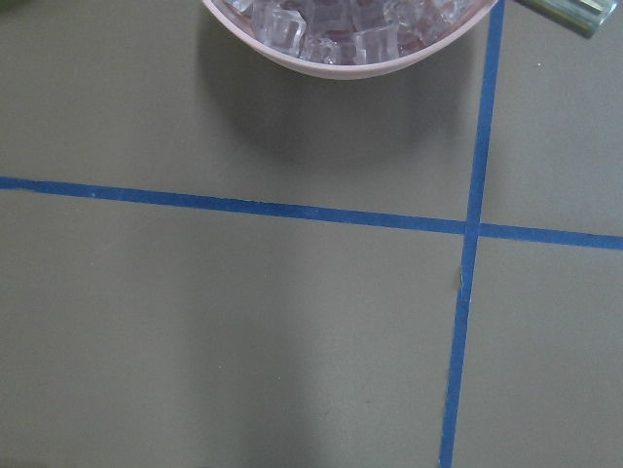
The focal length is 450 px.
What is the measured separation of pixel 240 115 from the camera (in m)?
0.348

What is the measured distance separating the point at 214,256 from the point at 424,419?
21.0 cm

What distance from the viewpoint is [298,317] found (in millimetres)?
355

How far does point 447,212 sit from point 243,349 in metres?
0.193

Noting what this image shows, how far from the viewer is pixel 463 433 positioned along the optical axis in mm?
355

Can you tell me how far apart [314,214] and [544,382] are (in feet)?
0.732

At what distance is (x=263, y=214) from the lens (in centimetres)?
35.1

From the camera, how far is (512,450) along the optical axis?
13.96 inches

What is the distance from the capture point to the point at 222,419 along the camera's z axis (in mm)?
359

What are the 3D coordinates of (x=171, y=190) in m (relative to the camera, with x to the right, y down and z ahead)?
(-0.110, -0.033, 0.352)

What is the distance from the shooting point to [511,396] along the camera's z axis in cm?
35.3

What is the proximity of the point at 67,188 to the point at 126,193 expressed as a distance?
47 millimetres

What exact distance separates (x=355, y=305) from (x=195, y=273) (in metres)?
0.129

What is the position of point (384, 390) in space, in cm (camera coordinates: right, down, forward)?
(5.8, 12.5, 35.5)

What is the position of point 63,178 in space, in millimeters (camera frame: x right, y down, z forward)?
(-196, -42, 354)

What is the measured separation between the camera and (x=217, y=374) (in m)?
0.358

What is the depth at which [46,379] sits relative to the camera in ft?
1.184

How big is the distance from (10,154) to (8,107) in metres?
0.037
